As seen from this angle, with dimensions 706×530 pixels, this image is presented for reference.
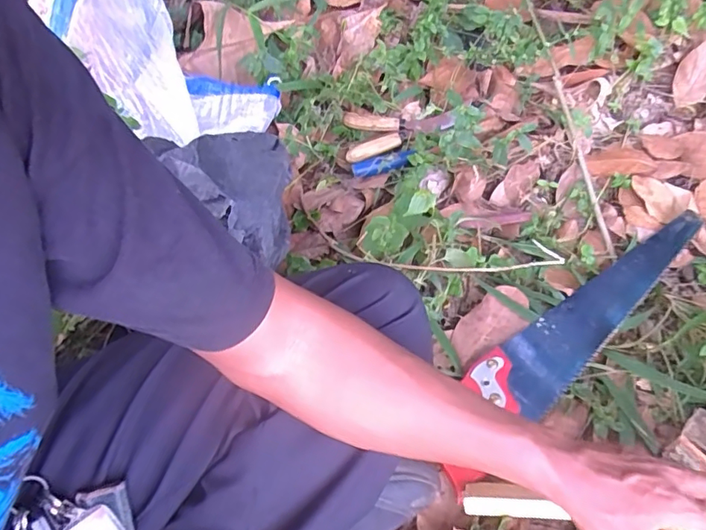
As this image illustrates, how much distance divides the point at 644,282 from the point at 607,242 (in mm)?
77

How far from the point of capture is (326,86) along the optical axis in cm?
81.8

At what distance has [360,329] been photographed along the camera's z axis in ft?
1.21

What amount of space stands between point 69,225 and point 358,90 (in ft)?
2.02

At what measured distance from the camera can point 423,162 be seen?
70.0cm

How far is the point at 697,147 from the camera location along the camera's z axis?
0.69 metres

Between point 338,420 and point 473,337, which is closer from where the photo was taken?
point 338,420

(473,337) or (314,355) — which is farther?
(473,337)

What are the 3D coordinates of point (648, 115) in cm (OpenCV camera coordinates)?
(46.1, -23.4, 75.6)

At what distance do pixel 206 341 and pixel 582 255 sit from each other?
50.7 cm

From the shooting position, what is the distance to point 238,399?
416 mm

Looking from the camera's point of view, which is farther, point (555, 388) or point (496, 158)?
point (496, 158)

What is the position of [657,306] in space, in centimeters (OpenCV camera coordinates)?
(37.1, 5.1, 60.3)

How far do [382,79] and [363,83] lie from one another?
43 mm

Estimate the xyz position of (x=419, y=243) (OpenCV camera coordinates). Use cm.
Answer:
(8.5, -2.8, 64.6)

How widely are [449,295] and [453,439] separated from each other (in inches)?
11.42

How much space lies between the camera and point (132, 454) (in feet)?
1.37

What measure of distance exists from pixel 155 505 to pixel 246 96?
1.930 ft

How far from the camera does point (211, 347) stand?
322mm

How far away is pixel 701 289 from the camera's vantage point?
0.59 metres

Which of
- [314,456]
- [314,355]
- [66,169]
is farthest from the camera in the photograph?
[314,456]

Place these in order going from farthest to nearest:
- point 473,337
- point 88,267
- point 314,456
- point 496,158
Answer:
point 496,158
point 473,337
point 314,456
point 88,267

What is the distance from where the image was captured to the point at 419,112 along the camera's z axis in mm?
803
